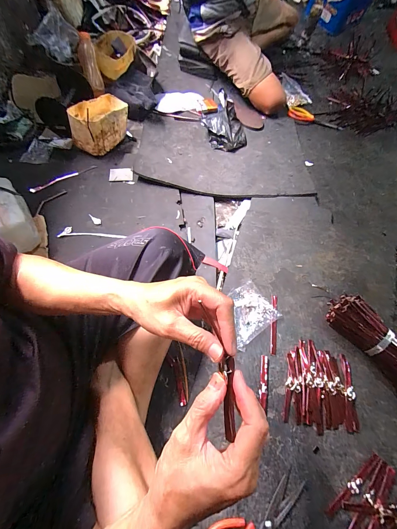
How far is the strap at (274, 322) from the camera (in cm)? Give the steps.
Opposite edges: (274, 295), (273, 355)
True size ≈ 14.8 cm
Size in the image = √((274 - 273)² + (355 - 295)²) = 60 px
Focal length ≈ 250 px
Depth = focal length · true size / size in the image = 250 · 14.8 / 60 = 61.7 cm
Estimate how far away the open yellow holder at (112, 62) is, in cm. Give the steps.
Opposite edges: (115, 30), (115, 80)
True size ≈ 20.4 cm
Size in the image = 80 - 30 = 50 px
Depth = focal length · true size / size in the image = 250 · 20.4 / 50 = 102.0 cm
